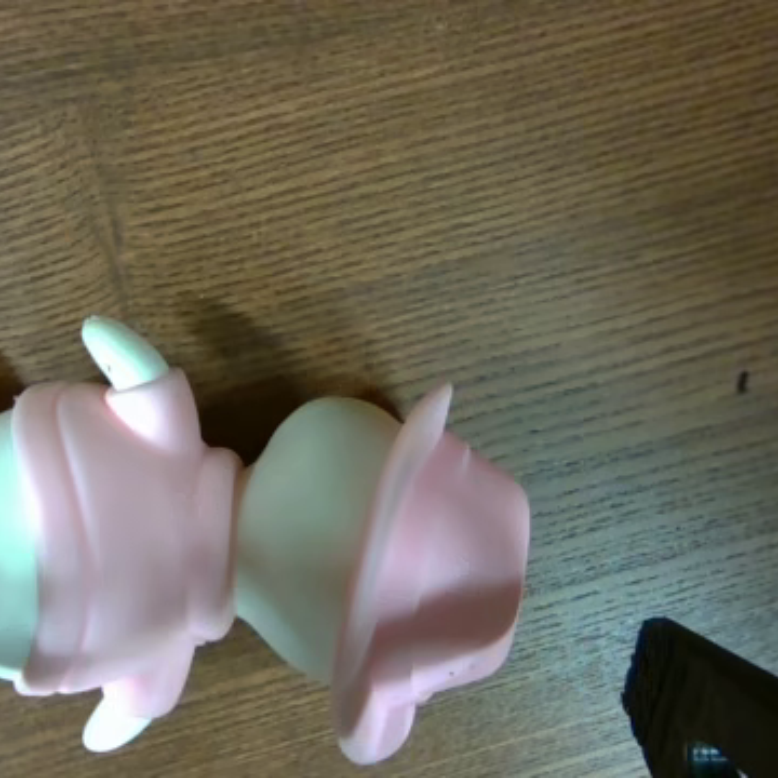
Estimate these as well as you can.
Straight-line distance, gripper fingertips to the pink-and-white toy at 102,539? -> about 3.5 centimetres
